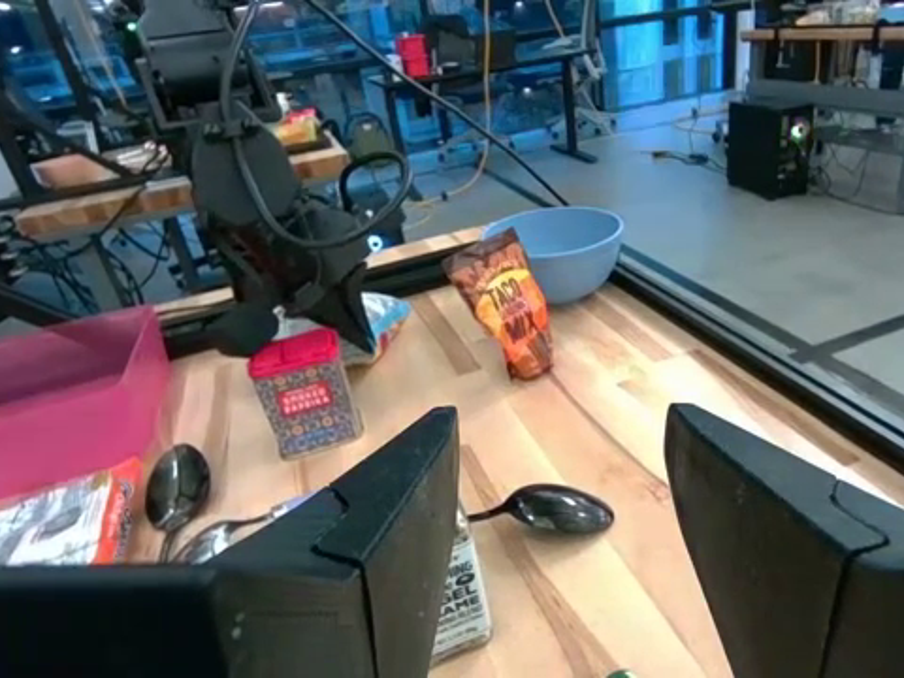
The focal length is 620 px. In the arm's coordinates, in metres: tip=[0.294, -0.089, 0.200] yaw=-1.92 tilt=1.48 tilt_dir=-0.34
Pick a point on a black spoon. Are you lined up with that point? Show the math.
Black spoon: pixel (177, 483)
Spot straight below the gripper: below the picture
Error right in the picture ≈ -0.278 m
Error up in the picture ≈ 0.247 m
Picture right, in the arm's axes = (cos(yaw), sin(yaw)) = (cos(-1.92), sin(-1.92)) = (-0.342, -0.940)
Picture up, in the arm's axes = (-sin(yaw), cos(yaw)) = (0.940, -0.342)
Move = error right × picture right + error up × picture up = -0.278 × (-0.342, -0.940) + 0.247 × (0.940, -0.342) = (0.327, 0.177) m
Goal = tip + move = (0.294, -0.089) + (0.327, 0.177) = (0.621, 0.088) m
Distance to move = √(0.327² + 0.177²) = 0.372 m
Lined up (within 0.02 m)? 0.372 ≥ 0.02, so no
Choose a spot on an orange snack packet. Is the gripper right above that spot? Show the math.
Orange snack packet: pixel (488, 272)
Spot straight below the gripper: below the picture
Error right in the picture ≈ -0.051 m
Error up in the picture ≈ 0.390 m
Picture right, in the arm's axes = (cos(yaw), sin(yaw)) = (cos(-1.92), sin(-1.92)) = (-0.342, -0.940)
Picture up, in the arm's axes = (-sin(yaw), cos(yaw)) = (0.940, -0.342)
Move = error right × picture right + error up × picture up = -0.051 × (-0.342, -0.940) + 0.390 × (0.940, -0.342) = (0.384, -0.085) m
Goal = tip + move = (0.294, -0.089) + (0.384, -0.085) = (0.678, -0.174) m
Distance to move = √(0.384² + (-0.085)²) = 0.393 m
Lined up (within 0.02 m)? 0.393 ≥ 0.02, so no
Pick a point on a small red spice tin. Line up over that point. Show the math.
Small red spice tin: pixel (296, 368)
Spot straight below the gripper: below the picture
Error right in the picture ≈ -0.191 m
Error up in the picture ≈ 0.297 m
Picture right, in the arm's axes = (cos(yaw), sin(yaw)) = (cos(-1.92), sin(-1.92)) = (-0.342, -0.940)
Picture up, in the arm's axes = (-sin(yaw), cos(yaw)) = (0.940, -0.342)
Move = error right × picture right + error up × picture up = -0.191 × (-0.342, -0.940) + 0.297 × (0.940, -0.342) = (0.345, 0.078) m
Goal = tip + move = (0.294, -0.089) + (0.345, 0.078) = (0.639, -0.011) m
Distance to move = √(0.345² + 0.078²) = 0.354 m
Already lined up (within 0.02 m)? 0.354 ≥ 0.02, so no
